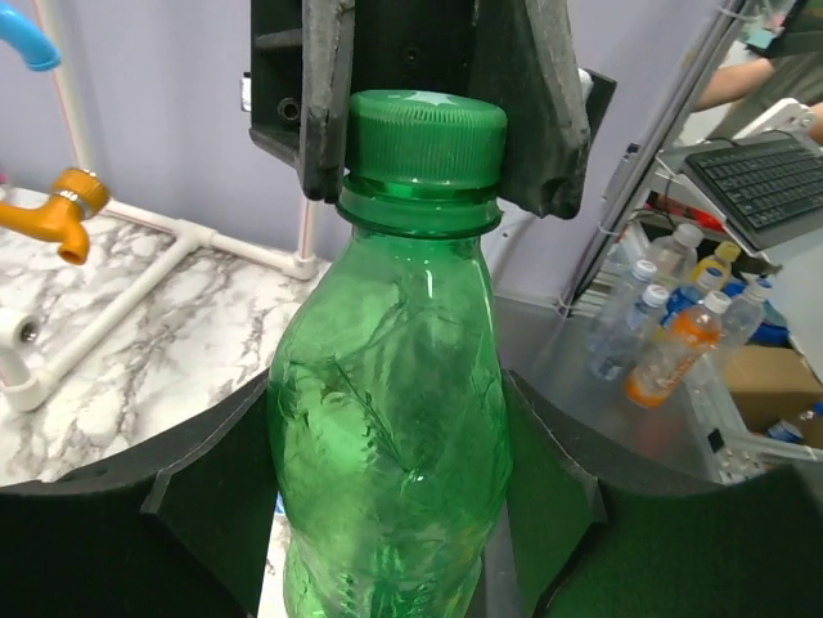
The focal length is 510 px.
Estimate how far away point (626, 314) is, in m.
0.81
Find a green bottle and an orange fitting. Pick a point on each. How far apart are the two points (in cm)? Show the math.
Green bottle: pixel (387, 408), depth ≈ 10.3 cm
Orange fitting: pixel (79, 196), depth ≈ 40.4 cm
Gap across the image ≈ 29.1 cm
Depth gap = 40.4 - 10.3 = 30.1 cm
Distance = sqrt(gap across the image^2 + depth gap^2) = sqrt(29.1^2 + 30.1^2) = 41.9 cm
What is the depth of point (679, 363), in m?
0.74
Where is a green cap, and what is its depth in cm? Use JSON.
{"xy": [416, 138], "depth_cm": 8.8}
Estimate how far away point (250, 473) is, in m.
0.11
